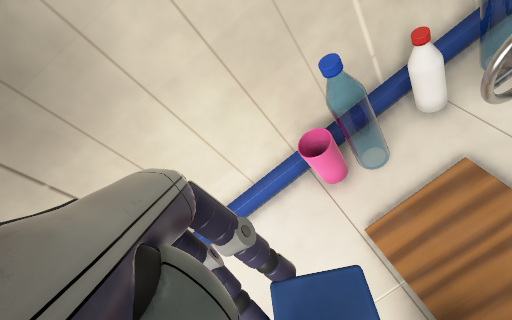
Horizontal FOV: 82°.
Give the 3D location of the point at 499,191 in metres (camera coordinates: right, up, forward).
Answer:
(0.370, -0.048, 0.451)

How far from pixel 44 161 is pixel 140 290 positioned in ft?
1.677

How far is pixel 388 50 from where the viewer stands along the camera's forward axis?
0.599 meters

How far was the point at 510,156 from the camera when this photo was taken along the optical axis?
19.08 inches

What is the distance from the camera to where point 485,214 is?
44.5 centimetres

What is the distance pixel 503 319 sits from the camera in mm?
378

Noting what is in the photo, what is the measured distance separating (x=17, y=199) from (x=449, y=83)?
2.746 ft

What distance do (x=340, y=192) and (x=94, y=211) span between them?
1.903ft

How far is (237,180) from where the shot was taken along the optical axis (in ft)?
2.185

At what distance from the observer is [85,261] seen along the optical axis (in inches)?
2.39

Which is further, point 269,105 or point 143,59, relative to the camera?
point 269,105

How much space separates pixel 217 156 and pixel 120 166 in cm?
18.0

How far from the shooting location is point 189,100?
50.4cm

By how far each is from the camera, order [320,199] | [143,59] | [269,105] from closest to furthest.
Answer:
[143,59]
[269,105]
[320,199]

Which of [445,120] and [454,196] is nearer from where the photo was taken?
[454,196]

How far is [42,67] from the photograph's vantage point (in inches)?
15.62

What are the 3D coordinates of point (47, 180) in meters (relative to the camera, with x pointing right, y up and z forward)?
(-0.350, -0.034, 0.498)

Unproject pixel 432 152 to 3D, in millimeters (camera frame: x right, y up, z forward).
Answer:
(330, 14, 555)

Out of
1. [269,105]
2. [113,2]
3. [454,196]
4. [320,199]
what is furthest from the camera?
[320,199]

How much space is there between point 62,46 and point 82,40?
0.086 ft

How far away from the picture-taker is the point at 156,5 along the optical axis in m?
0.402

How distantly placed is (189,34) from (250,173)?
326mm
